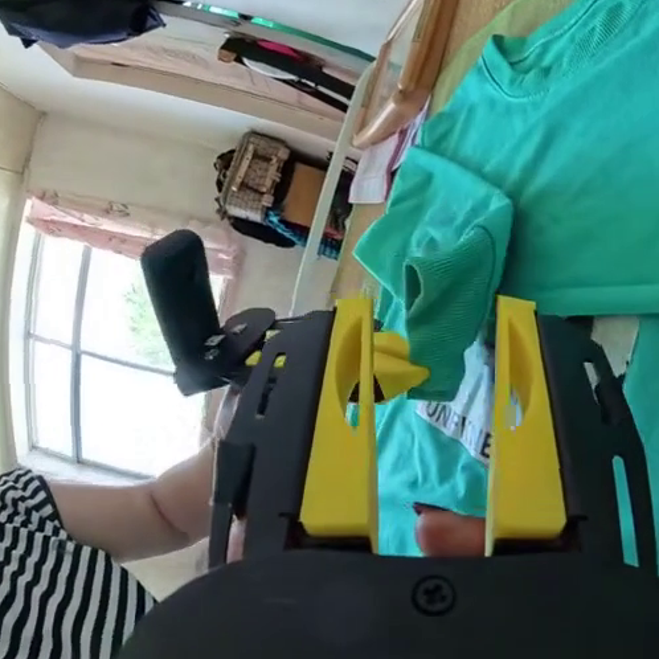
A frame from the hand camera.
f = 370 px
Prompt: What's the depth of the surface at (500, 511) in this frame (centimeters)? Answer in JSON.
Response: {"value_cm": 5.8}

Prompt: Looking at this photo, what's the depth of the surface at (642, 350) (centimeters)? Answer in JSON.
Response: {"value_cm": 15.4}

Prompt: Pick the nearer of the surface at (586, 425) and the surface at (453, 221). Answer in JSON.
Response: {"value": "surface at (586, 425)"}

Prompt: Is the surface at (289, 110) nearer the camera than the surface at (142, 143), or is it the reverse? Answer in JSON.
Response: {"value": "surface at (289, 110)"}

Prompt: In the actual world, the surface at (289, 110) is how far from the surface at (500, 511) (centimeters)? Answer in JSON.
Response: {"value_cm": 230.4}

Prompt: Please compute the straight-line distance between the surface at (453, 221) and the surface at (642, 350). Report lengths in centimeters. Answer in JSON.
Response: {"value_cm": 27.1}

Prompt: Kindly provide the distance between the surface at (155, 429) and the surface at (142, 143). Report lengths in centimeters. Answer in JSON.
Response: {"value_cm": 266.6}

Prompt: depth from camera for the surface at (155, 429)
Report lengths in centimeters. Answer in JSON.
Response: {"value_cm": 366.4}

